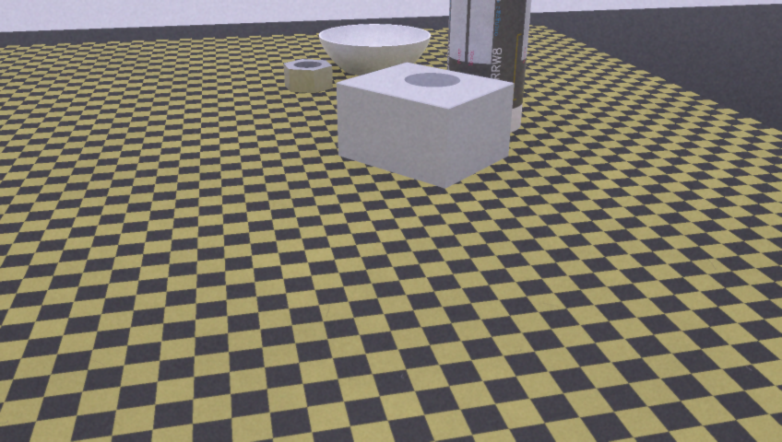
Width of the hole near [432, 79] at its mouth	3.1 cm
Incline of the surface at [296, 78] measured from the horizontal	90°
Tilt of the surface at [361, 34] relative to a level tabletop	65°
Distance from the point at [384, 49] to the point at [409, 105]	19.3 cm
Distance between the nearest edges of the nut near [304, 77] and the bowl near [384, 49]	1.5 cm
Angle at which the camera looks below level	26°
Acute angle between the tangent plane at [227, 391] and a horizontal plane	0°
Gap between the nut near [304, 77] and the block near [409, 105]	10.3 cm
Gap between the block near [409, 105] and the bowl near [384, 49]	11.3 cm
